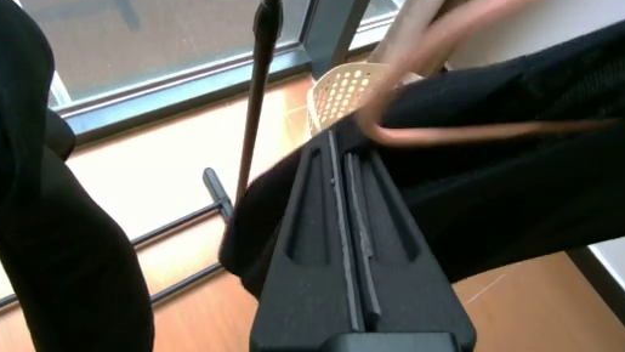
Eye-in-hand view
nearer the camera? the point at <176, 120> or the point at <174, 243>
Answer:
The point at <174, 243>.
Which has the larger depth value, the point at <215, 284> or the point at <556, 282>?
Answer:
The point at <556, 282>.
For this image, determine the depth of the point at <166, 321>.
Answer:
102.6 centimetres.
How far are the point at <490, 336> and the point at <176, 120> from each other?
Answer:
118.6 centimetres.
What's the camera depth reading for the point at <490, 336>?
Answer:
117.8 centimetres.
how far away is the point at <499, 279> from the camera in this shot
Answer:
127.2 centimetres.
